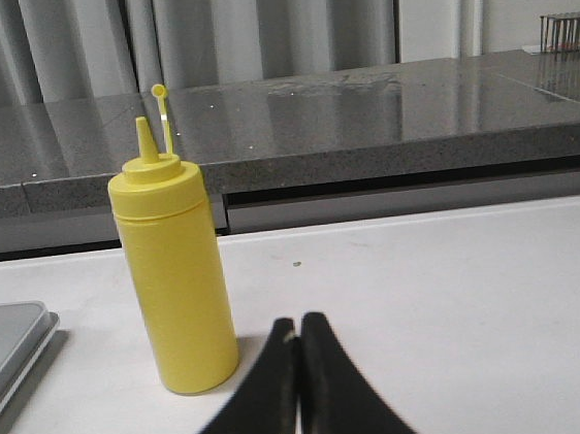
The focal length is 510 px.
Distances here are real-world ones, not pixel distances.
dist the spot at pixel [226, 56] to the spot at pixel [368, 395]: 116.3 centimetres
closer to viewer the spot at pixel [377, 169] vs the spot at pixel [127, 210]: The spot at pixel [127, 210]
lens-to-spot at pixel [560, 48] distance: 100.1 centimetres
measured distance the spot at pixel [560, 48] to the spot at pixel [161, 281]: 98.2 centimetres
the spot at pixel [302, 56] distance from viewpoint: 117.0 centimetres
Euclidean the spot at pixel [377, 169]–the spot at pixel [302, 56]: 66.8 centimetres
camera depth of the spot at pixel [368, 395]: 8.0 centimetres
